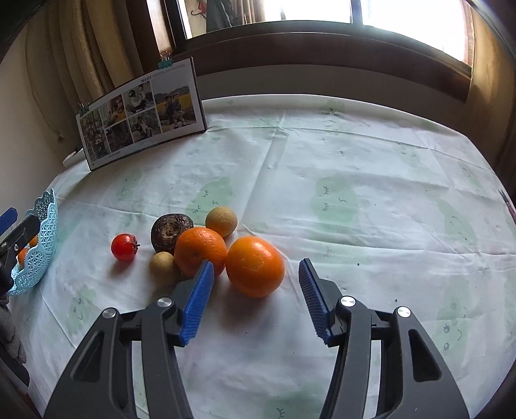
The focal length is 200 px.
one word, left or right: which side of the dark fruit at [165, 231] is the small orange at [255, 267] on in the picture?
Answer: Right.
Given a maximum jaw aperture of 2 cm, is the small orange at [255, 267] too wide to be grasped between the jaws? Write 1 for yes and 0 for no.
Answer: 1
